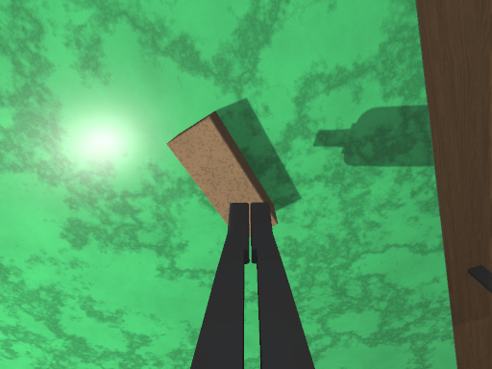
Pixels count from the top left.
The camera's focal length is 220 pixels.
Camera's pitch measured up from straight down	25 deg
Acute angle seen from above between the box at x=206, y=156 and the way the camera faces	30 deg
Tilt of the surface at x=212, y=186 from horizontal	0 deg
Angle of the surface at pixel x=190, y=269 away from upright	90 deg
